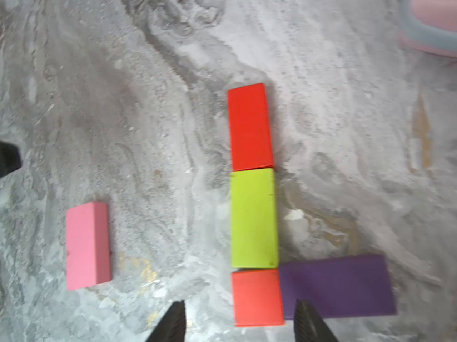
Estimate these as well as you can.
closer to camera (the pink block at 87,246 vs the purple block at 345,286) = purple block
